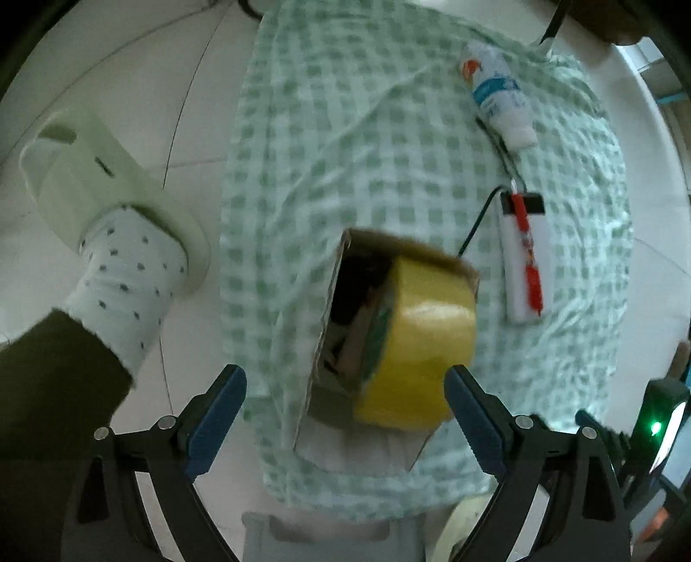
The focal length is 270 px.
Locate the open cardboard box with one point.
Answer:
(340, 276)

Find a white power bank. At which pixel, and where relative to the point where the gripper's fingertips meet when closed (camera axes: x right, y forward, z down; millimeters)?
[519,259], offset (183, 104, -70)

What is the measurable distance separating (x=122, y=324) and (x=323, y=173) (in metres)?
0.218

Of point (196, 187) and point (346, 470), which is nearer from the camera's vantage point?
point (346, 470)

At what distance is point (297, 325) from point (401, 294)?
0.479ft

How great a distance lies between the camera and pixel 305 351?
261 mm

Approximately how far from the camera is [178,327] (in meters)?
0.268

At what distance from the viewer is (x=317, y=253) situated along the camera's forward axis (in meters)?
0.249

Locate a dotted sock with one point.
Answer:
[125, 276]

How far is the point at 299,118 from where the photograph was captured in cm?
23.2

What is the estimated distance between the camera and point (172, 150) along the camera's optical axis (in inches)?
9.45

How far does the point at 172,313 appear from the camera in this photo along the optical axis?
0.265 metres

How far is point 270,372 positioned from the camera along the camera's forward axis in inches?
10.44

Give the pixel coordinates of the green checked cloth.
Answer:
[345,151]

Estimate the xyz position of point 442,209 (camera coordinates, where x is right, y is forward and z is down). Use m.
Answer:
(0.097, 0.246, -0.084)

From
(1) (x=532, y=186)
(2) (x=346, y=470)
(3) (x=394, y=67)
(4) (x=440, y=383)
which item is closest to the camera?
(4) (x=440, y=383)

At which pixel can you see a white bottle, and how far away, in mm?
(496, 93), 187 mm

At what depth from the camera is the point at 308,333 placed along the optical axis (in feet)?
0.852

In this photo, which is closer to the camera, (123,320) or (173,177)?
(123,320)

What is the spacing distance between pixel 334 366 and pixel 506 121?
1.054 ft

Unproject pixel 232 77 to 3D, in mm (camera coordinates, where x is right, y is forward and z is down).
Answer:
(-141, 227, -269)

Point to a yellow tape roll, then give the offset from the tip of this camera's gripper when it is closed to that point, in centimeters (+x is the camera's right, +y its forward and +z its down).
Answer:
[421, 341], offset (3.9, 0.1, -1.0)

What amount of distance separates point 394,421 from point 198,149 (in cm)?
33.0
